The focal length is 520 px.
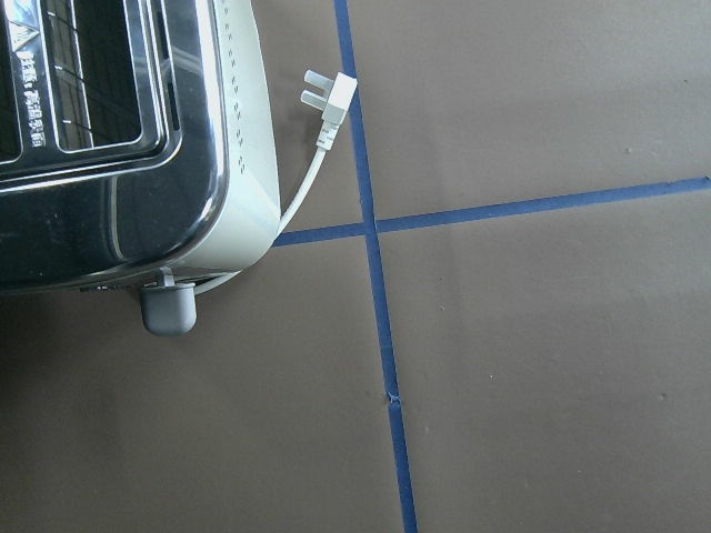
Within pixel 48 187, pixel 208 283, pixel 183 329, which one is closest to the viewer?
pixel 48 187

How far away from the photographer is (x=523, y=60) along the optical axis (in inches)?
15.77

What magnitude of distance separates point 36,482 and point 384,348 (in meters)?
0.288

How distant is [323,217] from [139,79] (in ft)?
0.634

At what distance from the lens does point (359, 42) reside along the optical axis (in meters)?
0.402

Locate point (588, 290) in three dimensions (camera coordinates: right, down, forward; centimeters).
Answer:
(17.9, 1.7, 39.7)

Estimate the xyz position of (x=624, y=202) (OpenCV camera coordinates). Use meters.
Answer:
(0.208, -0.051, 0.398)

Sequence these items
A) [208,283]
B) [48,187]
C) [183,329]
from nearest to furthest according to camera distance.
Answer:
[48,187], [183,329], [208,283]

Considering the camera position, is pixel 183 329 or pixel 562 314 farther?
pixel 562 314

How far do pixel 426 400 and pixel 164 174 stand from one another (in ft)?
0.861

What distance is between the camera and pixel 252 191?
287mm

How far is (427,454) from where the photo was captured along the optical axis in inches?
15.54

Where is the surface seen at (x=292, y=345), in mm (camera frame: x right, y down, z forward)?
(-48, 60, 397)

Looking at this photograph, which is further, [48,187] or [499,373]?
[499,373]

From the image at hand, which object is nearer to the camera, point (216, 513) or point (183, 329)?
point (183, 329)

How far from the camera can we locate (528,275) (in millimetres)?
397

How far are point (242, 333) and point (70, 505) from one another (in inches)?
7.36

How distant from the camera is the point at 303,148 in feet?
1.309

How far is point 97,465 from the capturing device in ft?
1.296

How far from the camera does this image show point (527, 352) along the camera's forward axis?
39.6 cm

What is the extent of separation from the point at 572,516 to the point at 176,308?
334mm

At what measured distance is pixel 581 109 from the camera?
399 millimetres

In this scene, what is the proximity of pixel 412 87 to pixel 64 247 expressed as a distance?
0.281 metres
